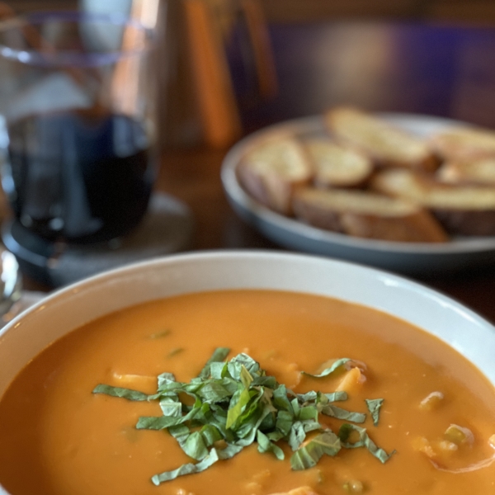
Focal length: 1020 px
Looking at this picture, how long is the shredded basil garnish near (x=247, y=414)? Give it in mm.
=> 90 millimeters
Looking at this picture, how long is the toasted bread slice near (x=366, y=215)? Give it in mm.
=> 77 millimeters
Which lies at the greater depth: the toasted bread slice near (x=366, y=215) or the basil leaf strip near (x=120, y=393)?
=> the toasted bread slice
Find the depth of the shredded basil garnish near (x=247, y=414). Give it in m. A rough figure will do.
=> 0.32 meters
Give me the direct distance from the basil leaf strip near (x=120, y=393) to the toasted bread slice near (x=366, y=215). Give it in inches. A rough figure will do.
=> 8 inches
